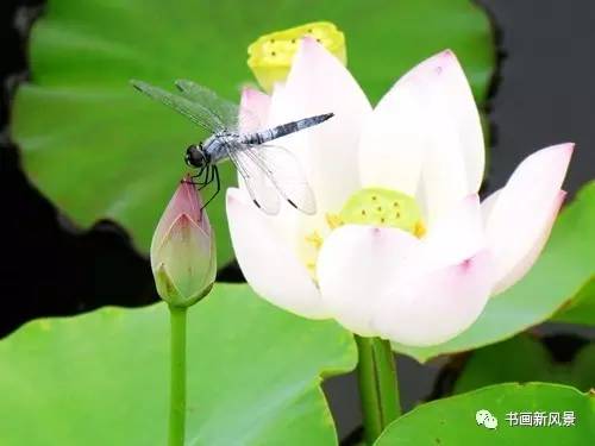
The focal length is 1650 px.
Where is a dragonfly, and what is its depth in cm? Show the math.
Location: (240, 146)
Endpoints: (131, 82), (314, 201)
Size in pixels = √((314 − 131)² + (201 − 82)²) = 218 px
Actual size ≈ 7.7 cm
Distance from the camera = focal length × actual size ÷ size in pixels = 1650 × 7.7 ÷ 218 = 58.3 cm
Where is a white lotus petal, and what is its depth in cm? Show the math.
Location: (270, 259)
Endpoints: (227, 189), (311, 318)
Size in pixels = √((311 − 227)² + (318 − 189)²) = 154 px
Actual size ≈ 5.1 cm
Distance from the camera = focal length × actual size ÷ size in pixels = 1650 × 5.1 ÷ 154 = 54.6 cm
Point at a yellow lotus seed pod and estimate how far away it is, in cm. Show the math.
Location: (285, 50)
Endpoints: (248, 66), (340, 31)
Size in pixels = √((340 − 248)² + (66 − 31)²) = 98 px
Actual size ≈ 4.0 cm
Distance from the camera = focal length × actual size ÷ size in pixels = 1650 × 4.0 ÷ 98 = 67.3 cm
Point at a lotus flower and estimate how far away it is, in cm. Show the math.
Location: (392, 205)
Endpoints: (230, 190), (544, 243)
Size in pixels = √((544 − 230)² + (243 − 190)²) = 318 px
Actual size ≈ 10.7 cm
Distance from the camera = focal length × actual size ÷ size in pixels = 1650 × 10.7 ÷ 318 = 55.5 cm
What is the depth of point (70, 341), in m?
0.687
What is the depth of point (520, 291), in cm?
73.6
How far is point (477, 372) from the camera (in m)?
0.780
